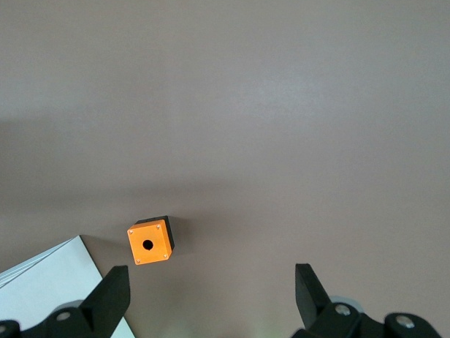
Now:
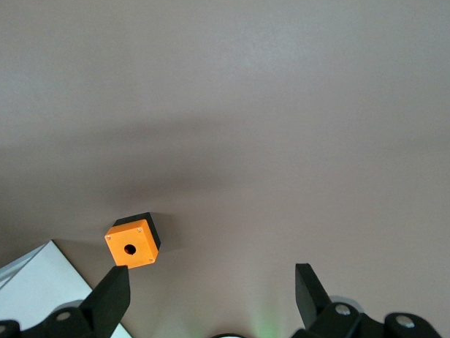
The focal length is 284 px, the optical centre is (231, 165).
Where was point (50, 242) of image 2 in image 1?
[76, 237]
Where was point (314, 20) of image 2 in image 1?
[315, 60]
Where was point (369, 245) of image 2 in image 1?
[368, 262]
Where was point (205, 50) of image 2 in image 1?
[226, 80]
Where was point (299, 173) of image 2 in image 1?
[302, 188]
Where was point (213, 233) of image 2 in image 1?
[223, 240]
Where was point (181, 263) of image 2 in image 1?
[191, 267]
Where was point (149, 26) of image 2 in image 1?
[183, 60]
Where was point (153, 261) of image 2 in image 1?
[166, 258]
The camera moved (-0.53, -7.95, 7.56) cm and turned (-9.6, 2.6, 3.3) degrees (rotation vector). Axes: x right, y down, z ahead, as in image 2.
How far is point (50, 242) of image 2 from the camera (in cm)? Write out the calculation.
In image 1: (76, 237)
Lens distortion: small
With the camera's turn undone = (76, 237) rotated by (9.6, -2.6, -3.3) degrees = (67, 198)
Shift in y = 198 - 242 = -44 px
Pixels from centre = 198 - 165 = 33 px
Depth = (focal length * move down - pixels from centre * move ahead) / shift = (284 * (-7.95) - 33 * 7.56) / (-44) = (-2257.8 - 249.48) / (-44) = -2507.28 / (-44) = 57.0 cm
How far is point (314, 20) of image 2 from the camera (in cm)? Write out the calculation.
In image 1: (315, 60)
Lens distortion: small
With the camera's turn undone = (315, 60) rotated by (9.6, -2.6, -3.3) degrees = (299, -1)
Shift in y = -1 - 20 = -21 px
Pixels from centre = -1 - 165 = -166 px
Depth = (focal length * move down - pixels from centre * move ahead) / shift = (284 * (-7.95) - (-166) * 7.56) / (-21) = (-2257.8 - (-1254.96)) / (-21) = -1002.84 / (-21) = 47.8 cm
